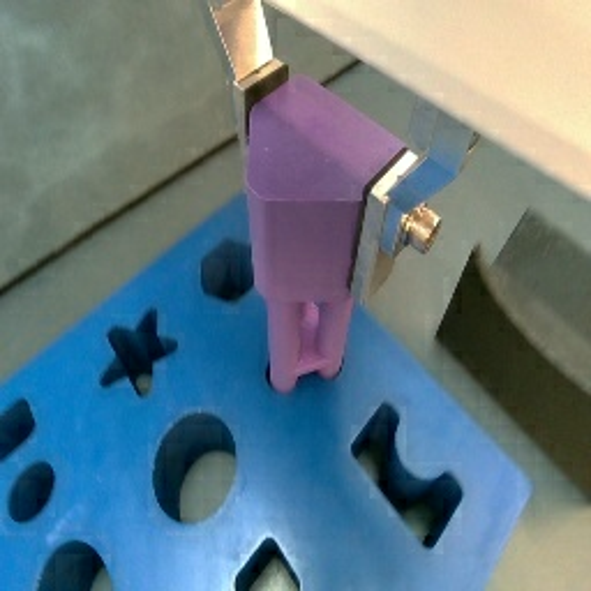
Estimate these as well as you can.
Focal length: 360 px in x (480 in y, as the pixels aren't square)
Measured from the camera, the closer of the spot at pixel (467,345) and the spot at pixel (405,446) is the spot at pixel (405,446).
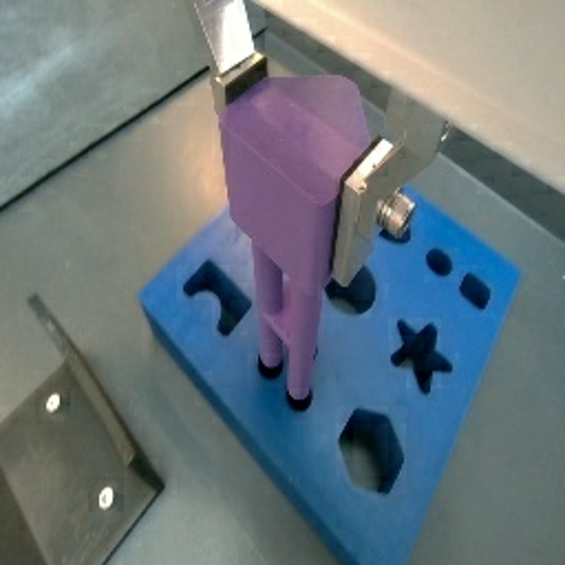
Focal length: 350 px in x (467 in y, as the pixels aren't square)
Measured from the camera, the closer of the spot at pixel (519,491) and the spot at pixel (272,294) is the spot at pixel (272,294).
